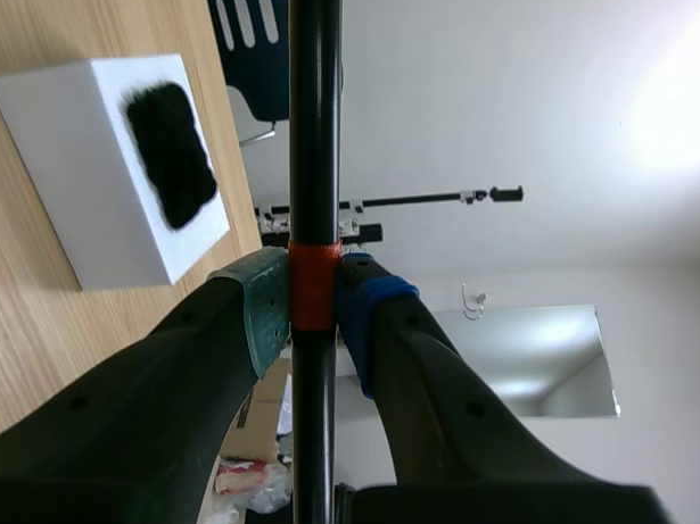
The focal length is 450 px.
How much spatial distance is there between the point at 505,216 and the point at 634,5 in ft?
3.380

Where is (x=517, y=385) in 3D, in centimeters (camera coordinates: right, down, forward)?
(92.5, 68.6, 245.0)

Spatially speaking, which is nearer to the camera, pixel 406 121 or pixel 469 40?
pixel 469 40

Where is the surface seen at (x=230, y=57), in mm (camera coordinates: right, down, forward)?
(-273, -469, 1008)

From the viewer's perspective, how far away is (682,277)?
95.14 inches

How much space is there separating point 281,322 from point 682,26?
167.6 centimetres

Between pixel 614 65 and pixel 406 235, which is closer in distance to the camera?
pixel 614 65

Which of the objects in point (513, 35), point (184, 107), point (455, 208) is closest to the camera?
point (184, 107)

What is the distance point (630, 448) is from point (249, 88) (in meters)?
2.382

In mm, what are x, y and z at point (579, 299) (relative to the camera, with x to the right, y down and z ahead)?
(1307, 213, 2504)

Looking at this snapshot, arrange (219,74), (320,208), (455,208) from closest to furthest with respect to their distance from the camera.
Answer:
(320,208) → (219,74) → (455,208)

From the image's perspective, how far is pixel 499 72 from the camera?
142.3 centimetres

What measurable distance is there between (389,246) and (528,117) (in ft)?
3.453

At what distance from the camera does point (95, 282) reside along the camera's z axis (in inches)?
13.13

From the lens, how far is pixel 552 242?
2.316 meters

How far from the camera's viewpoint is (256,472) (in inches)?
76.98

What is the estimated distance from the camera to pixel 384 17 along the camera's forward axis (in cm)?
130.6

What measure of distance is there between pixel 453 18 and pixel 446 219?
40.90 inches

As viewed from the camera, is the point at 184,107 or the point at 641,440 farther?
the point at 641,440

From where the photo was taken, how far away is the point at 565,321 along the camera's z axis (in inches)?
98.17

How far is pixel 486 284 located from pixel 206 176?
250.1 cm

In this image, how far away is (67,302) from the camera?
32.8 cm

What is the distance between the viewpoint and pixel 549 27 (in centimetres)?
129.6
